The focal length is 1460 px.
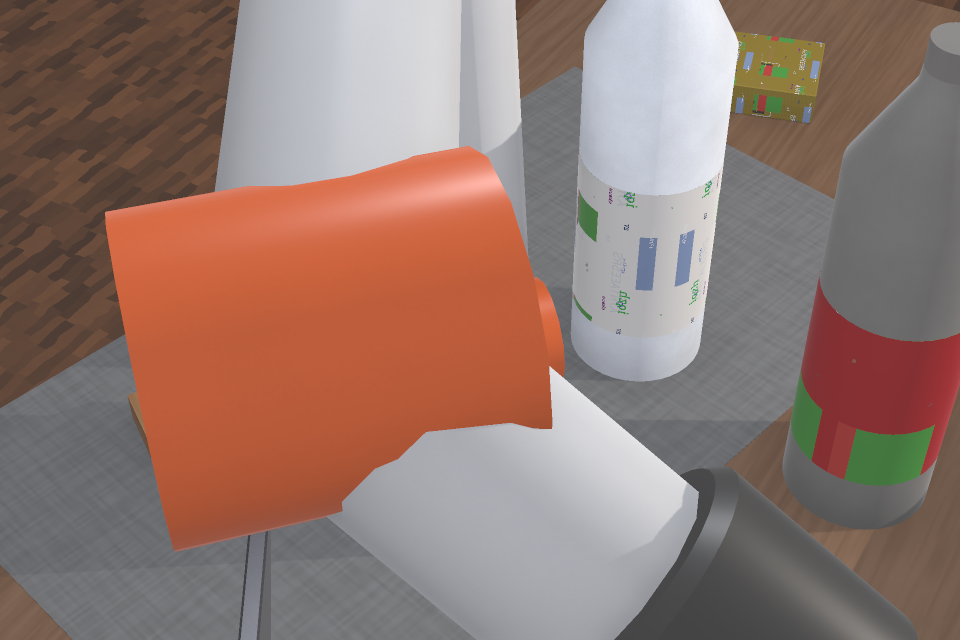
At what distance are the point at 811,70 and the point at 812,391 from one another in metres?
0.434

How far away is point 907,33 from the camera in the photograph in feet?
4.182

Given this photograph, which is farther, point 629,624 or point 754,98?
point 754,98

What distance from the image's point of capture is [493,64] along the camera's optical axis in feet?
2.303

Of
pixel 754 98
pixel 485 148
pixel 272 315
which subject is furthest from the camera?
pixel 754 98

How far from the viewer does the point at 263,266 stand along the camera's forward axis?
240mm

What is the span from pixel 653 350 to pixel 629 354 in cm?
1.6

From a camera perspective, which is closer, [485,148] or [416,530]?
[416,530]

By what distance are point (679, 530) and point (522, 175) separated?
507 millimetres

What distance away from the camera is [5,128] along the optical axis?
7.844ft

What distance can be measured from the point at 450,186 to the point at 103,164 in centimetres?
215.8

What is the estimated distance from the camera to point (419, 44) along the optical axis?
28.6 cm

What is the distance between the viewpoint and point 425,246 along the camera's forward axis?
0.801 feet

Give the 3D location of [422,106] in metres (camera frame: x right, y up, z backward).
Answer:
(-0.011, 0.041, -0.279)

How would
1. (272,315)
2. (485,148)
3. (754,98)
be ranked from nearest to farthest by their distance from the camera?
(272,315) → (485,148) → (754,98)

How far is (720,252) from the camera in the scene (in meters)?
1.060

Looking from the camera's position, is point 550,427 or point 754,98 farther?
point 754,98

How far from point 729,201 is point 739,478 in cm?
85.6

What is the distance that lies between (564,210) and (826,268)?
33.9 centimetres

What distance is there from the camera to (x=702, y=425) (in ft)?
3.066

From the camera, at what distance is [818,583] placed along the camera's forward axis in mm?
257

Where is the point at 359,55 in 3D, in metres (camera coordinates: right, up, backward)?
(-0.023, 0.050, -0.276)

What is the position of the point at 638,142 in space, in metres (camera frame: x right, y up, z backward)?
(0.091, 0.101, -0.836)
